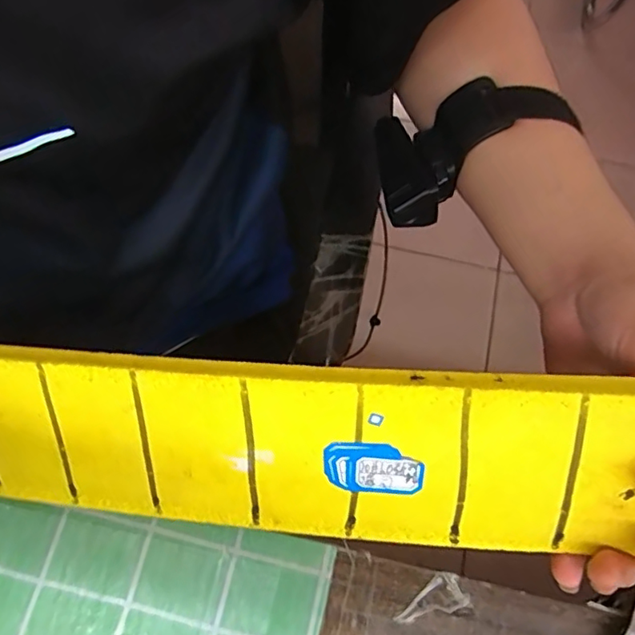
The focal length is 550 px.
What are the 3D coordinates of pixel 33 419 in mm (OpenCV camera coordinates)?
(-123, 45, 232)

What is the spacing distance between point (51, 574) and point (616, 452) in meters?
0.275

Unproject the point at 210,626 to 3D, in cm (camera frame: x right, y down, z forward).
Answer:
(-5.5, 16.0, 27.9)

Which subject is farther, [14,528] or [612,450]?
[14,528]

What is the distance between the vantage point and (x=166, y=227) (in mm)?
326

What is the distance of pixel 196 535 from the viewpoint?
29.4 cm

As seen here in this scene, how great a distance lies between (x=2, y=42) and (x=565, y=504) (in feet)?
0.840

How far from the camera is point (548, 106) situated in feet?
1.023

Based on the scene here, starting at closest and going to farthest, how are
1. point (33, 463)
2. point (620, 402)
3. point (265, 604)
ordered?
point (620, 402)
point (33, 463)
point (265, 604)

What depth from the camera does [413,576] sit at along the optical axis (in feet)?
0.969

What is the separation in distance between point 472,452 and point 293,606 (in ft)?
0.480

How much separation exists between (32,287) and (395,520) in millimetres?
216

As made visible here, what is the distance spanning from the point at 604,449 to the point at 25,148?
24.1 cm

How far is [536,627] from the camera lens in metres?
0.291

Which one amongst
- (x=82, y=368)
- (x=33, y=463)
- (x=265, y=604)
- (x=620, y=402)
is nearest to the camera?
(x=620, y=402)

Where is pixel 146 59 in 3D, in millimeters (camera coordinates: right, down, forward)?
(-61, -91, 194)

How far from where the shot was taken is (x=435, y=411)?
8.00 inches

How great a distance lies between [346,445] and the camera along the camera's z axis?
0.699 ft

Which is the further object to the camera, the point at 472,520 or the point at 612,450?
the point at 472,520

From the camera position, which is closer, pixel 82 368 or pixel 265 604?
pixel 82 368

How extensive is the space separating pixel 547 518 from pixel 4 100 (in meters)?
0.253

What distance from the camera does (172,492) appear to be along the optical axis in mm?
238

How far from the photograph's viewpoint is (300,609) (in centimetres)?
28.6
